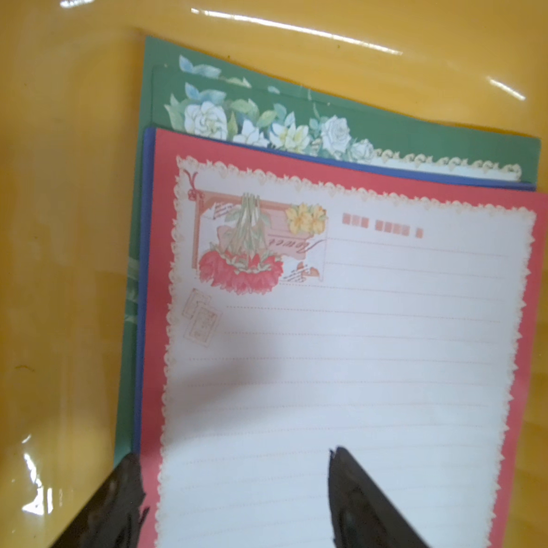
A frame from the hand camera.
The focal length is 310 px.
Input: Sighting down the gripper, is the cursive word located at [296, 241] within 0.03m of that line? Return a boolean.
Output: false
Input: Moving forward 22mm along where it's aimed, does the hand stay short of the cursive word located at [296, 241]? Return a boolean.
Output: true
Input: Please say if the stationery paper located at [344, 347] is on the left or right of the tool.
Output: My answer: right.
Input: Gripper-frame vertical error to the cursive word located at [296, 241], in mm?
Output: It's 49mm up in the gripper's frame.
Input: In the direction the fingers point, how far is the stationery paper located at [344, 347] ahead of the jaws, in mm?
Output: It's 39mm.
